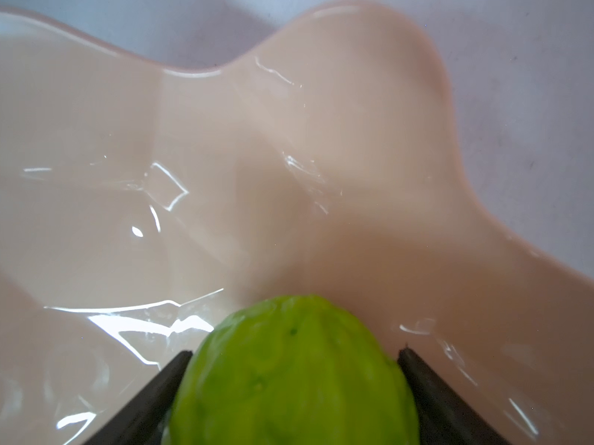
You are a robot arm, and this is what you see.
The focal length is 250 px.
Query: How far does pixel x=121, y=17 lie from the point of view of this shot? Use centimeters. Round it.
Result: 11 centimetres
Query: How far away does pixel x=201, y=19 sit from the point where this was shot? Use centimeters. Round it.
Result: 11 centimetres
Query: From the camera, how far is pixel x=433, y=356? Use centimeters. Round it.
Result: 12 centimetres
